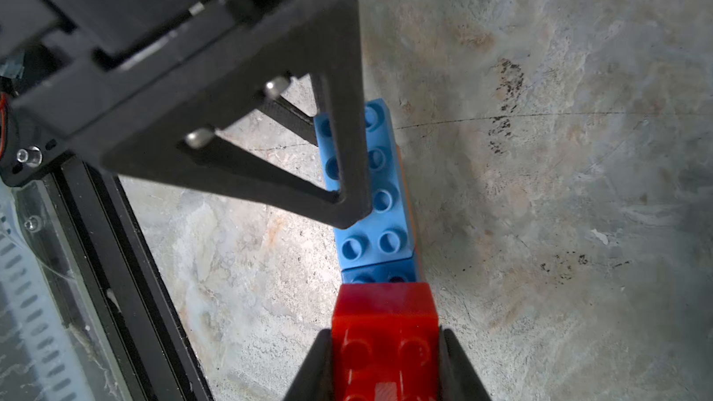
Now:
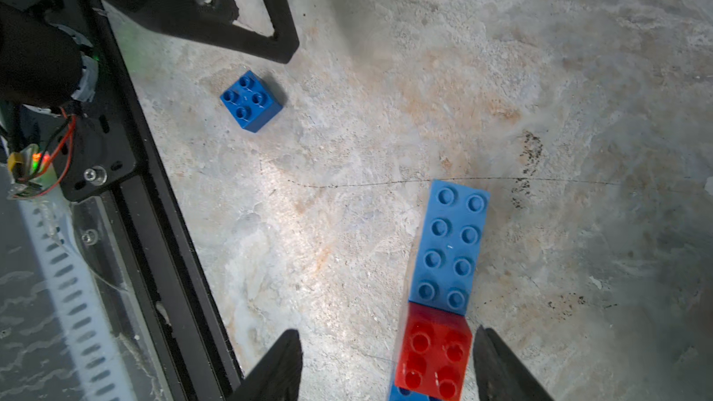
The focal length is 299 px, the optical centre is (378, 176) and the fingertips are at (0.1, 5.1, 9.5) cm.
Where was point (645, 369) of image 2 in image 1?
[670, 340]
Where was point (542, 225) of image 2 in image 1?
[528, 171]
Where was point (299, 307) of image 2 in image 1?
[253, 287]
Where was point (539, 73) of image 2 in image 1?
out of view
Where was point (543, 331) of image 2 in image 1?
[536, 300]
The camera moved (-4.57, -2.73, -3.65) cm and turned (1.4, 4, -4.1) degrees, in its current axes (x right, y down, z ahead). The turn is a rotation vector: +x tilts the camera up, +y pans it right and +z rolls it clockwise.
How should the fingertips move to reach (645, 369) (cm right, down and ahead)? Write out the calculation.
Match in image 1: (670, 340)
Lens distortion: small
Corrected for the turn = (670, 340) rotated by (-1.4, -4, 4.1) degrees = (624, 358)
Parallax in x = 624 - 645 = -21 px
Pixels from centre = 624 - 378 = 246 px
Depth = (focal length × move right - pixels from centre × move ahead) / parallax = (299 × (-4.57) - 246 × (-3.65)) / (-21) = (-1366.43 - (-897.9)) / (-21) = -468.53 / (-21) = 22.3 cm
Right of the camera ≈ 19.9 cm
Down from the camera ≈ 13.6 cm
From the fingertips = (right, down, depth) - fingertips = (19.9, 13.6, 22.3) - (0.1, 5.1, 9.5) = (19.8, 8.5, 12.8) cm
Between the fingers? no
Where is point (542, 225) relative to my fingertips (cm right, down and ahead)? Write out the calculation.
Match in image 1: (528, 171)
Lens distortion: small
Corrected for the turn = (528, 171) rotated by (-1.4, -4, 4.1) degrees = (502, 188)
Parallax in x = 502 - 542 = -40 px
Pixels from centre = 502 - 378 = 124 px
Depth = (focal length × move right - pixels from centre × move ahead) / parallax = (299 × (-4.57) - 124 × (-3.65)) / (-40) = (-1366.43 - (-452.6)) / (-40) = -913.83 / (-40) = 22.8 cm
Right of the camera ≈ 12.4 cm
Down from the camera ≈ 3.5 cm
From the fingertips = (right, down, depth) - fingertips = (12.4, 3.5, 22.8) - (0.1, 5.1, 9.5) = (12.3, -1.6, 13.3) cm
Between the fingers? no
